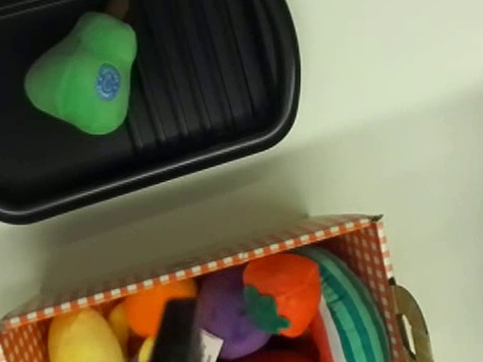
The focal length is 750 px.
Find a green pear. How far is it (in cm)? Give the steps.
Pixel: (83, 75)
Edge pixels: (53, 117), (136, 36)
Size in pixels = √((136 - 53)² + (117 - 36)²) = 116 px
Actual size ≈ 7.7 cm
Depth = focal length × actual size / size in pixels = 750 × 7.7 / 116 = 49.8 cm
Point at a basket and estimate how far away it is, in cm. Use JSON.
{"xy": [170, 275], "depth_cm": 48.4}
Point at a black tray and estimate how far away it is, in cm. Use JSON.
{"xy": [210, 51], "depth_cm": 54.1}
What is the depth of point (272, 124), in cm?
54.9
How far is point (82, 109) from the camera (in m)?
0.474
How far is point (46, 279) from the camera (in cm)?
56.9
